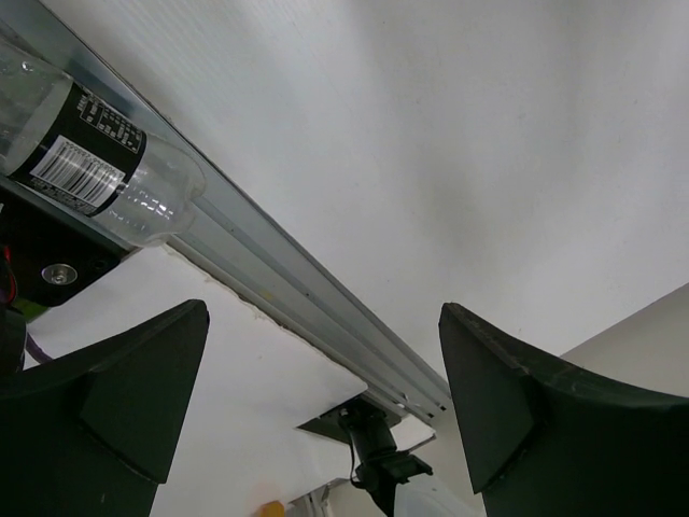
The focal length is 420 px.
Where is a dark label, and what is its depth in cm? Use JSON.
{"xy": [87, 156], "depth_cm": 19.8}
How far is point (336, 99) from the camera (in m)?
0.265
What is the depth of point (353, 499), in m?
0.923
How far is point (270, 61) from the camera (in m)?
0.235
